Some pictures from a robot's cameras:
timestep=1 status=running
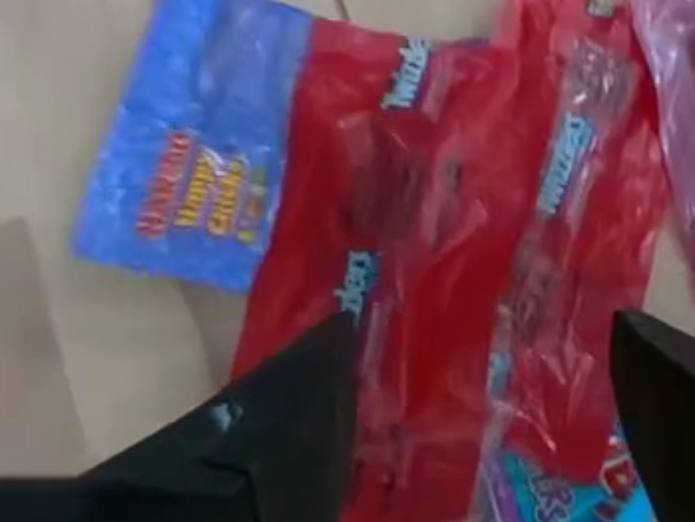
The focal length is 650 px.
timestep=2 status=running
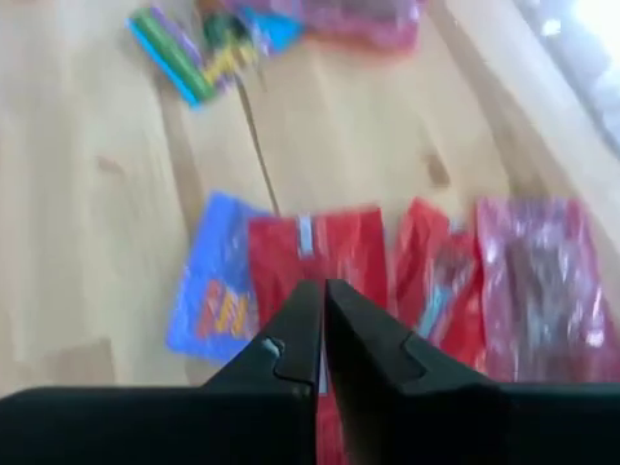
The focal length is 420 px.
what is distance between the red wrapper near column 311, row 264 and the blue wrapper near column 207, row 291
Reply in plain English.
It comes to 4.7 cm.
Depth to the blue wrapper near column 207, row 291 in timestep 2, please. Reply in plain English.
Roughly 18.1 cm from the viewpoint.
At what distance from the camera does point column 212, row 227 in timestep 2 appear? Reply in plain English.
Around 19.2 cm.
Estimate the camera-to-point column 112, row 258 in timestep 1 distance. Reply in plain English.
Point column 112, row 258 in timestep 1 sits about 14.7 cm away.
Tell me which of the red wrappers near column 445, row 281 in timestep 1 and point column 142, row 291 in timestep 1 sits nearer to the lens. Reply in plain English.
It looks like the red wrappers near column 445, row 281 in timestep 1 is nearer.
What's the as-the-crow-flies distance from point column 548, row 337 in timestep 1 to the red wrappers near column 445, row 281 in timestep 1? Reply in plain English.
It comes to 2.9 cm.
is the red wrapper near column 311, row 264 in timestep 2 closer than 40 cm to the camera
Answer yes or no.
Yes.
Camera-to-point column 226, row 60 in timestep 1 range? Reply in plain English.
It's about 15.5 cm away.
